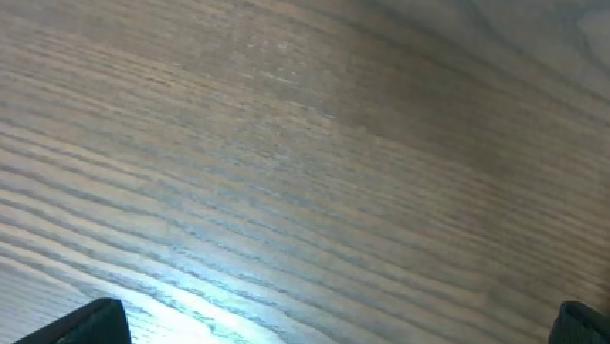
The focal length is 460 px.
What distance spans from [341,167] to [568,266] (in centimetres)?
15.3

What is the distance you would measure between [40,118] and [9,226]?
0.065 m

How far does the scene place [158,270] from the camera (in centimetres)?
27.8

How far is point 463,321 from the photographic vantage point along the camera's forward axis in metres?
0.274

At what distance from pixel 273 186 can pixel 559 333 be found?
20.3 centimetres

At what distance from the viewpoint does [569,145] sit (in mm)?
277

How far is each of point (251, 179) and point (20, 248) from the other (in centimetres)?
14.0

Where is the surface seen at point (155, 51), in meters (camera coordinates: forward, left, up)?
(0.282, 0.090, 0.072)

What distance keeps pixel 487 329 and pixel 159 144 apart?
8.91 inches

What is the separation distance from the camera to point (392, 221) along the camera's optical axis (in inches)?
10.90

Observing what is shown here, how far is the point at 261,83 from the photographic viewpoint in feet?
0.920

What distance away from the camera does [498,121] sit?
0.911ft

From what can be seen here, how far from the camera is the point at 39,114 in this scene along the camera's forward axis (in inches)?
11.08

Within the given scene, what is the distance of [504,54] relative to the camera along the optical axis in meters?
0.279

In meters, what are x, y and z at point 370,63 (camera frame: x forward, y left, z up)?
(0.280, -0.041, 0.067)

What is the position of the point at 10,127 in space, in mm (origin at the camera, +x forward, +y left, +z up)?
(281, 173, 27)

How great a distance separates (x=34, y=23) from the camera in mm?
283
